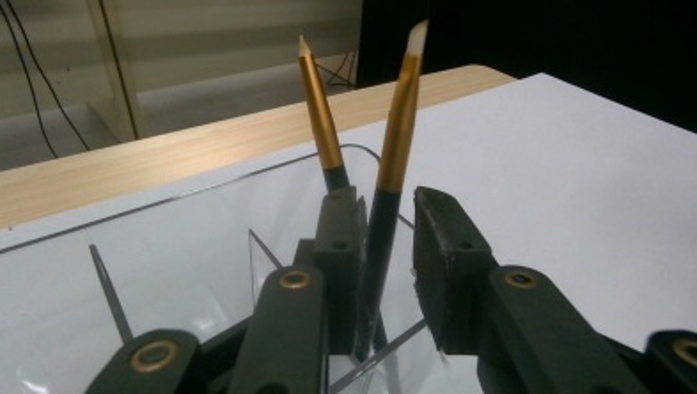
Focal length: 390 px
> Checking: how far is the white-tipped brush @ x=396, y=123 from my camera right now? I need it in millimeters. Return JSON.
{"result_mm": 93}
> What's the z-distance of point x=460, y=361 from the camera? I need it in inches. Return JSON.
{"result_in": 7.3}
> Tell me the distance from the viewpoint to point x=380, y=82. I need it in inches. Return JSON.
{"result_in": 60.0}
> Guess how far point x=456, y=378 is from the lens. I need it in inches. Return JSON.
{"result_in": 7.0}
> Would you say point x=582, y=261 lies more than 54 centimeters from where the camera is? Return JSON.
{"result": false}
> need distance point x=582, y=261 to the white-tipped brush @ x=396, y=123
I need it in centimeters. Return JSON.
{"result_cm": 21.8}
